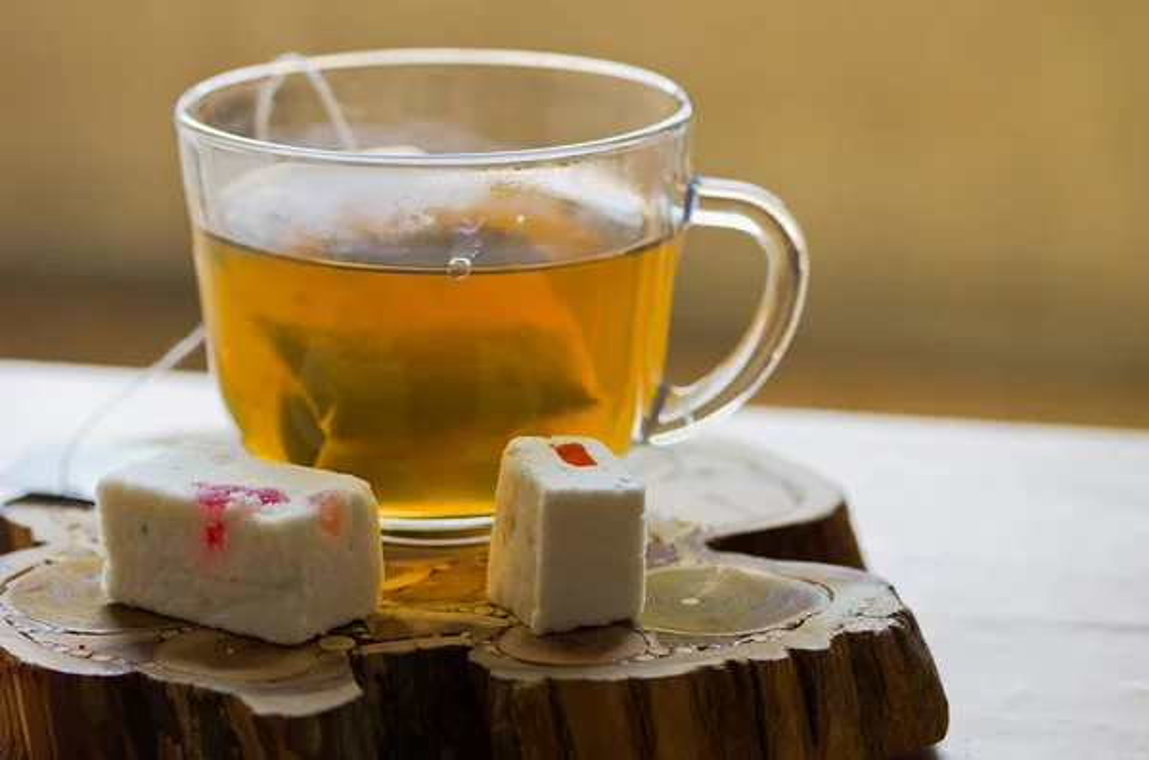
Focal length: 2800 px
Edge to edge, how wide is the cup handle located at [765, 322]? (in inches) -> 1.1 in.
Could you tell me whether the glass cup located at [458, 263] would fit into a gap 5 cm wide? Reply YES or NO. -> NO.
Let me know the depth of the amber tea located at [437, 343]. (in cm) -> 48.5 cm.
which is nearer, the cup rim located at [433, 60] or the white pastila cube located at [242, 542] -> The white pastila cube.
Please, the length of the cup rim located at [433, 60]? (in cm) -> 9.9 cm.
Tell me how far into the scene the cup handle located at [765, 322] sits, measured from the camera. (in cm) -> 53.3 cm.
